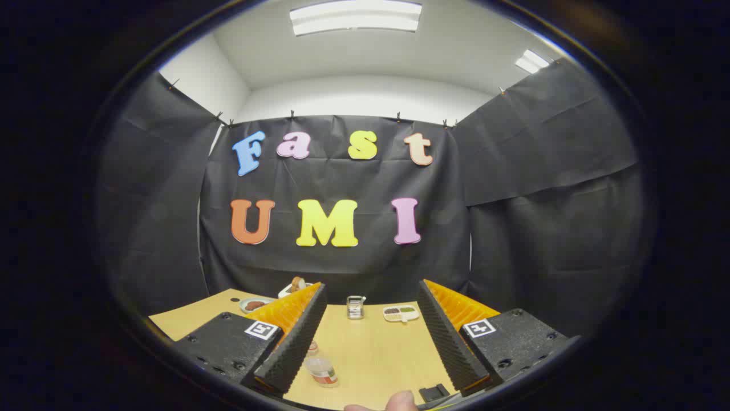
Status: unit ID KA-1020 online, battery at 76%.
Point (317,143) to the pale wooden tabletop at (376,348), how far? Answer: about 1.351 m
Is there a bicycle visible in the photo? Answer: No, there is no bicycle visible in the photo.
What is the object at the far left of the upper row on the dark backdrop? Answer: It is a blue letter F.
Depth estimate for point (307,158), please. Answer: about 1.149 m
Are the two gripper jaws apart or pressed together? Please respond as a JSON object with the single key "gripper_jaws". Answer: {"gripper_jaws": "apart"}
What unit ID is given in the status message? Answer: The unit ID given in the status message is KA-1020.
